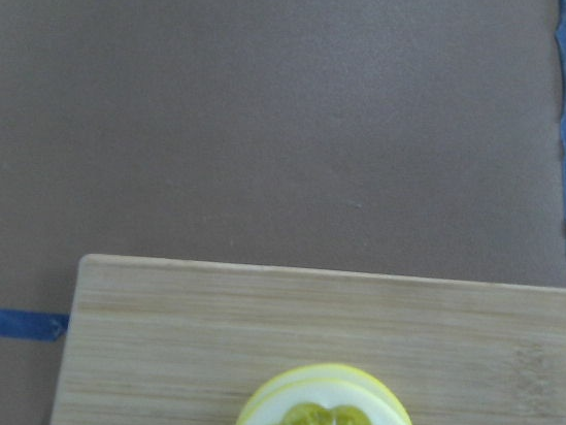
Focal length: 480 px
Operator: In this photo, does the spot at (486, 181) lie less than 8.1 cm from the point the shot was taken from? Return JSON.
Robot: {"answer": false}
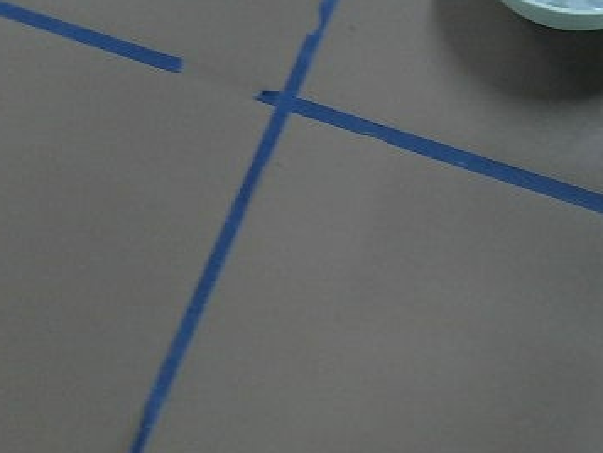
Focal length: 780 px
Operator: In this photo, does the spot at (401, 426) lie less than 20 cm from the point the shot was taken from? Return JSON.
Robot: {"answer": false}
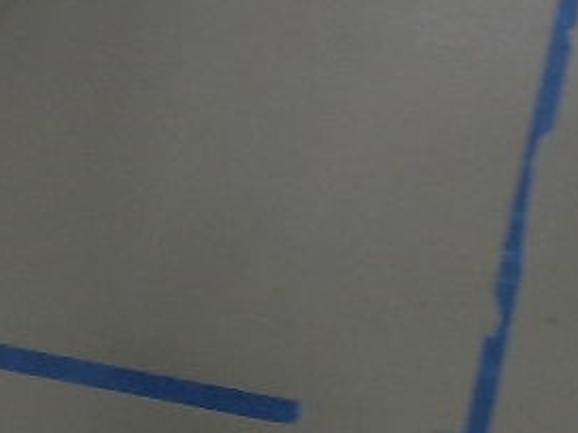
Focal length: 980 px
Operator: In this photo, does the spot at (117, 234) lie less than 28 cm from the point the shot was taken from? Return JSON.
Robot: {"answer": false}
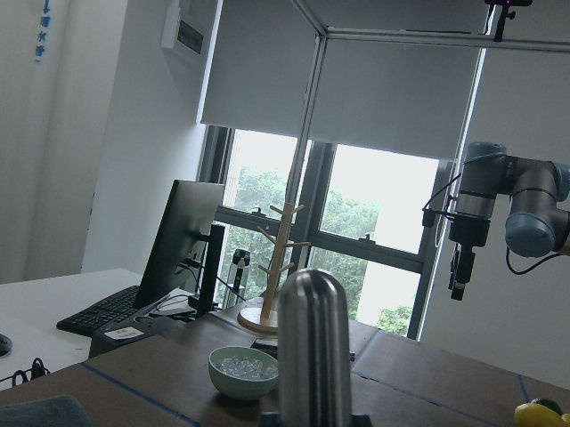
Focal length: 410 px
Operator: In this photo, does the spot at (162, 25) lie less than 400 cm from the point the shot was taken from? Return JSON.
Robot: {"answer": true}
